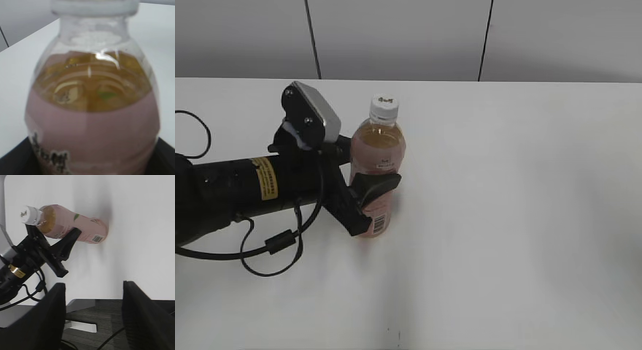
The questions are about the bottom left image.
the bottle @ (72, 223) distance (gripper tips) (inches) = 11
